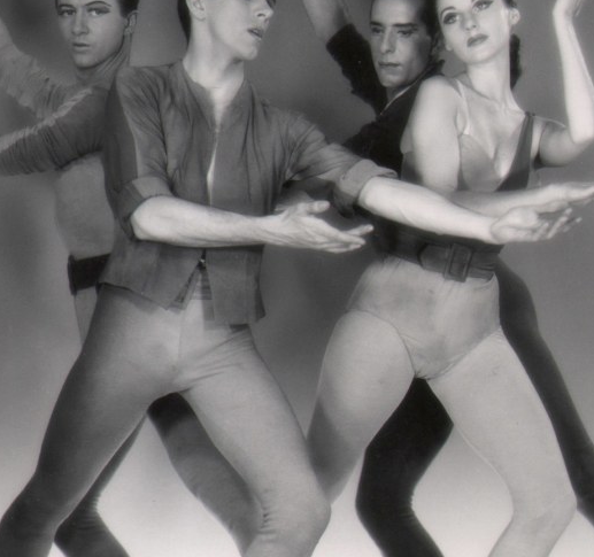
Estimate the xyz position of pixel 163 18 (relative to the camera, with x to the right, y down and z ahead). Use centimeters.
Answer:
(-39, -76, 437)

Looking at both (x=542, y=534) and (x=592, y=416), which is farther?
(x=592, y=416)

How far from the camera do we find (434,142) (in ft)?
11.4

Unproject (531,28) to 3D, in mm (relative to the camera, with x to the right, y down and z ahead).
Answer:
(682, -729, 4357)

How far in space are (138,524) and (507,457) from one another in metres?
1.36

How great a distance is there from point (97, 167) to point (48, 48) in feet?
2.51

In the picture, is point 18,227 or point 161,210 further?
point 18,227

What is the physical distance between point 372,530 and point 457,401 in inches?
20.6

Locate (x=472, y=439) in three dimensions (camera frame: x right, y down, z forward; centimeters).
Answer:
(40, 37, 344)

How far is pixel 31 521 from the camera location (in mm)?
3356

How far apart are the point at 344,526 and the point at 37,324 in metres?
1.06

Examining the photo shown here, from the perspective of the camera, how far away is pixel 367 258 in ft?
14.1

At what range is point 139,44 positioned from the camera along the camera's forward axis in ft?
14.4

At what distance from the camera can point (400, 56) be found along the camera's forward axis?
385cm

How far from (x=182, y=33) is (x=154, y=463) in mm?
1253

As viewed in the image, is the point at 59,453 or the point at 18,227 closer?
the point at 59,453

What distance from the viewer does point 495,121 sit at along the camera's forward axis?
3578 mm

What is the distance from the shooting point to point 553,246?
441 centimetres

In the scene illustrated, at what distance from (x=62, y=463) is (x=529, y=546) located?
1.05 m

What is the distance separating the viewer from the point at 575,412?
373cm

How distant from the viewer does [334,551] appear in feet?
14.2
